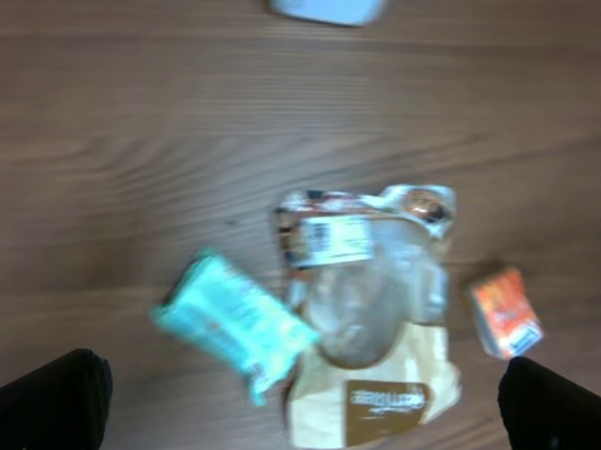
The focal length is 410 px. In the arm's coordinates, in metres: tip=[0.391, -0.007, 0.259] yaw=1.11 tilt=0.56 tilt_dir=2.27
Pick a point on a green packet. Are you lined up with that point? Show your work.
Green packet: pixel (222, 315)
Spot straight below the gripper: (227, 287)
Error right in the picture ≈ -0.004 m
Error up in the picture ≈ -0.022 m
Picture right, in the arm's axes = (cos(yaw), sin(yaw)) = (cos(1.11), sin(1.11)) = (0.445, 0.896)
Picture up, in the arm's axes = (-sin(yaw), cos(yaw)) = (-0.896, 0.445)
Move = error right * picture right + error up * picture up = -0.004 * (0.445, 0.896) + (-0.022) * (-0.896, 0.445) = (0.018, -0.013) m
Goal = tip + move = (0.391, -0.007) + (0.018, -0.013) = (0.409, -0.020) m
Distance to move = sqrt(0.018^2 + (-0.013)^2) = 0.022 m
Lined up (within 0.02 m)? 0.022 >= 0.02, so no
